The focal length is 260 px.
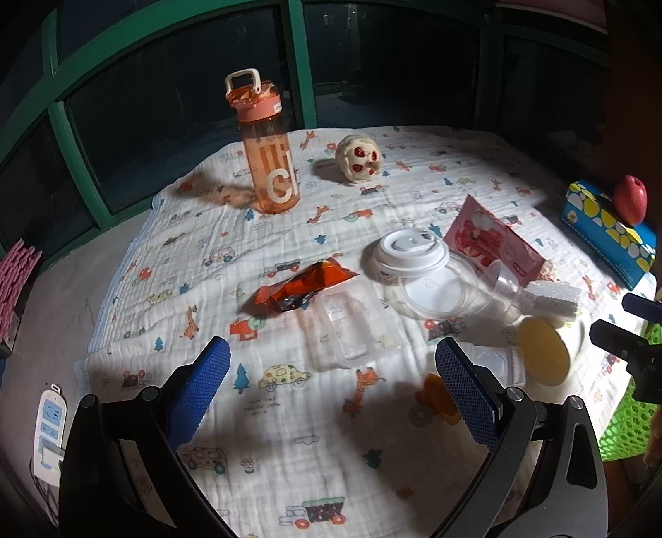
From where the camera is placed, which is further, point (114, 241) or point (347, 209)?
point (114, 241)

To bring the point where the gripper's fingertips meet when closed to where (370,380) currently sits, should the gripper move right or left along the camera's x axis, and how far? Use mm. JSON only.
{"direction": "right", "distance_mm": 34}

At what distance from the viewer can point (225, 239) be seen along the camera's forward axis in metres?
0.379

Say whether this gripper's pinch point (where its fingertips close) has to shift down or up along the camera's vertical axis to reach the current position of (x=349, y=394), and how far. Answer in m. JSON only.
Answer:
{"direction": "down", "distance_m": 0.079}

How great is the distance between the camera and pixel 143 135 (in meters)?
0.418

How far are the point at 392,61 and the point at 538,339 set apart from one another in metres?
0.674

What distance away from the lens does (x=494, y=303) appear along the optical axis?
0.255m

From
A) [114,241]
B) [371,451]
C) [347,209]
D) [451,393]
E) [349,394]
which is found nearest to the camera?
[451,393]

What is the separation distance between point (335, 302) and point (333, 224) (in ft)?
0.440

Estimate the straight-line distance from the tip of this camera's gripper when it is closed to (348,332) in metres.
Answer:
0.128

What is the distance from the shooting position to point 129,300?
1.011ft

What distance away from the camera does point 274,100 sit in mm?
291

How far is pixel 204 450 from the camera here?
170 mm

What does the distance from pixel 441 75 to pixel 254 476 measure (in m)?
0.917

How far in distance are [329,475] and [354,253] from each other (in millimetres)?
258

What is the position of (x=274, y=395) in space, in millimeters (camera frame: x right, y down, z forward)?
(-55, 119, 213)

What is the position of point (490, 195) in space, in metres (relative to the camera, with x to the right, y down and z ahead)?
(0.302, -0.139, 0.408)

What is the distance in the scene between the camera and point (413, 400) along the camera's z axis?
0.197m

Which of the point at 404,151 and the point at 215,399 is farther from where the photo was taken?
the point at 404,151

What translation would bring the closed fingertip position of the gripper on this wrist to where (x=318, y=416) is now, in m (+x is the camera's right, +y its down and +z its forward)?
(-0.013, 0.096, 0.066)

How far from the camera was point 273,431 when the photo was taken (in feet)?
0.614

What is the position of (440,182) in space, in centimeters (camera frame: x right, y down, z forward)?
(20.8, -16.6, 44.7)

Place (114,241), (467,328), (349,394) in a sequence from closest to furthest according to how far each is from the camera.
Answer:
1. (349,394)
2. (467,328)
3. (114,241)

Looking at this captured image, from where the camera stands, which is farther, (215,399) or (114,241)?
(114,241)

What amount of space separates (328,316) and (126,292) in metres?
0.343

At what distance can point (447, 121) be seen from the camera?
0.656m

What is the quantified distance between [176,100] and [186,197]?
0.774ft
